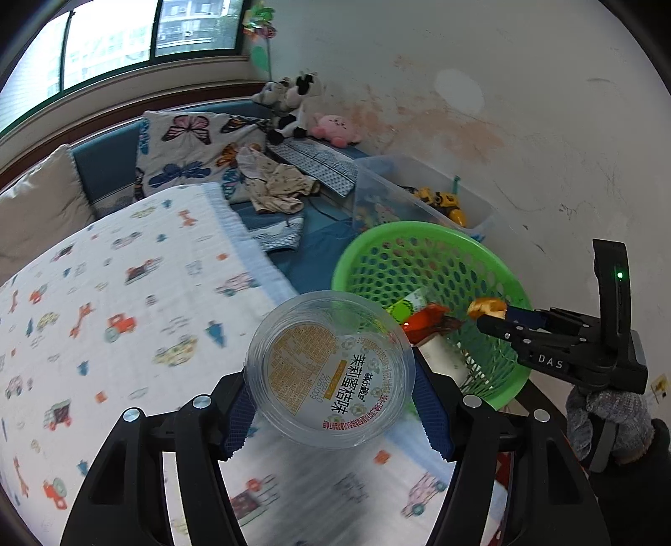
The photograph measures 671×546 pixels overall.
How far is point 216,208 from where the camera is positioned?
0.372 m

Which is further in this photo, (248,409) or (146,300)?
(146,300)

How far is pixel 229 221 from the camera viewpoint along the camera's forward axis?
354mm

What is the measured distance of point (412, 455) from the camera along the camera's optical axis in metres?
0.183

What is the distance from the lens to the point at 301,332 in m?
0.114

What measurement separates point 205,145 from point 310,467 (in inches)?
43.38

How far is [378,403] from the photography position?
10.0 cm

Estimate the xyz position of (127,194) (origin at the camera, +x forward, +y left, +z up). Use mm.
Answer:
(768, 865, 381)

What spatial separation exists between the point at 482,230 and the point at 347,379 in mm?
671

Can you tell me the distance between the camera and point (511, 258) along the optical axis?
76.3cm

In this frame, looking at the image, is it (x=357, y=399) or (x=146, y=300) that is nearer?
(x=357, y=399)

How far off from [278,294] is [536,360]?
255 mm

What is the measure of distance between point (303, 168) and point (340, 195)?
24.4 centimetres

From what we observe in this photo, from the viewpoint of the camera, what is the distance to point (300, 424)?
3.53 inches

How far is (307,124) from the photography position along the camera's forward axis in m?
0.987

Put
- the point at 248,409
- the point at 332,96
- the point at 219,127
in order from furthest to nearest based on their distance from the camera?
1. the point at 332,96
2. the point at 219,127
3. the point at 248,409

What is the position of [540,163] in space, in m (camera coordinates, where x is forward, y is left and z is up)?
(0.544, -0.645, 0.383)
